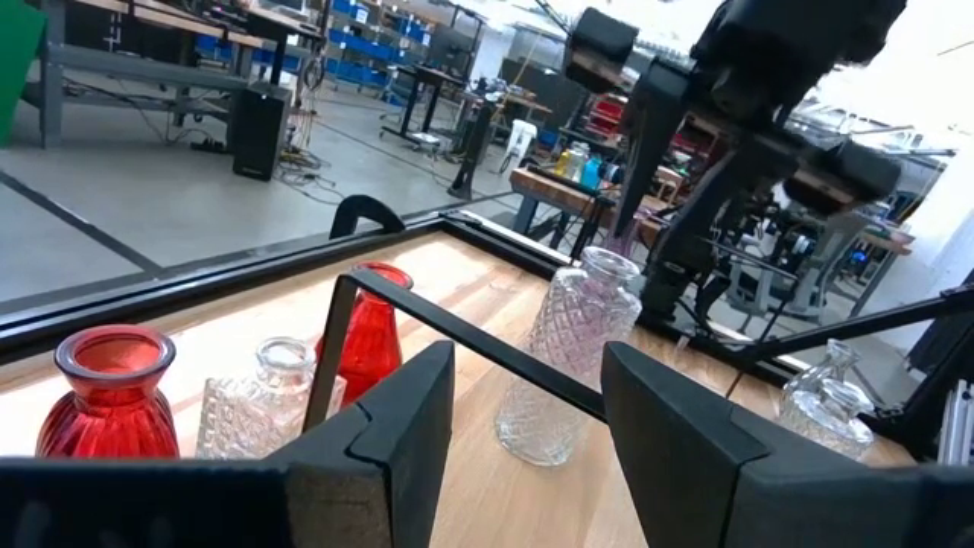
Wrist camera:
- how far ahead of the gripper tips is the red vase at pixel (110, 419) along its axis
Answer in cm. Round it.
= 6
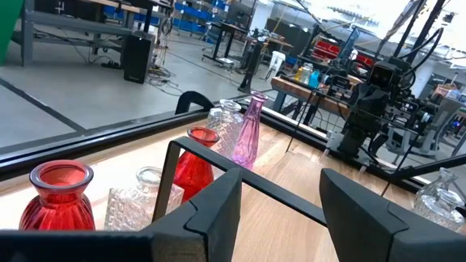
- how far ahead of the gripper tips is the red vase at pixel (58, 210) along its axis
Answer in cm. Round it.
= 6
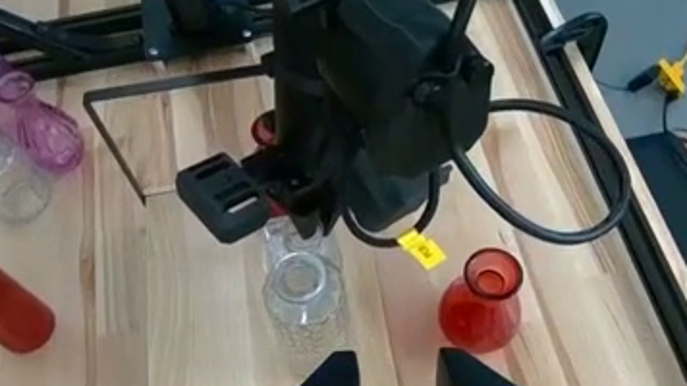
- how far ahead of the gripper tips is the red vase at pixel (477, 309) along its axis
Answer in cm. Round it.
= 34
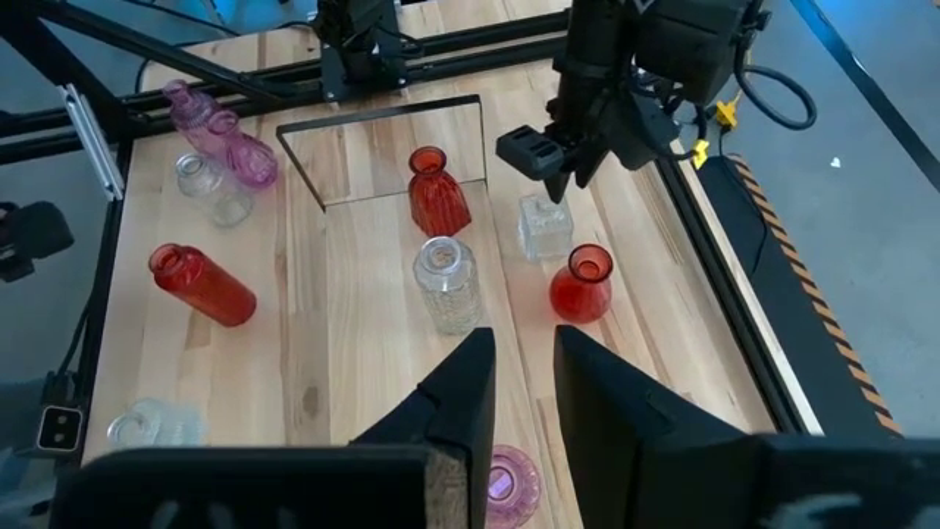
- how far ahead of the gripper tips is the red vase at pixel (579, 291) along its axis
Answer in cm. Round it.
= 35
